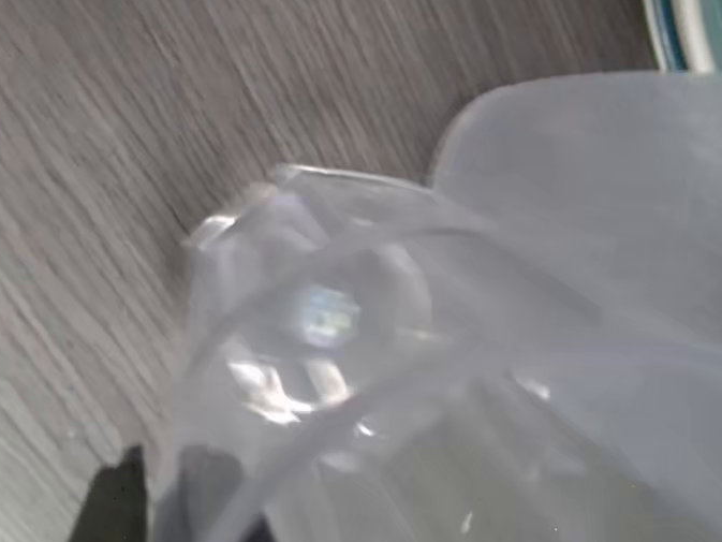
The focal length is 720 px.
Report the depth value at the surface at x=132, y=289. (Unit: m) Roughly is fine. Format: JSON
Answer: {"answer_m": 0.15}
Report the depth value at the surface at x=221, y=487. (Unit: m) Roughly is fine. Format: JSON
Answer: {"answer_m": 0.09}
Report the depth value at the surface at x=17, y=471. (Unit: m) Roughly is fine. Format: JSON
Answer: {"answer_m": 0.15}
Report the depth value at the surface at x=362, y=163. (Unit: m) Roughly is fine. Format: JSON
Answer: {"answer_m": 0.18}
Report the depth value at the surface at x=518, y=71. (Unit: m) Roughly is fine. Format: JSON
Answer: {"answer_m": 0.19}
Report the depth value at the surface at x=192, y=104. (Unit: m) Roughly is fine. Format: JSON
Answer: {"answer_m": 0.15}
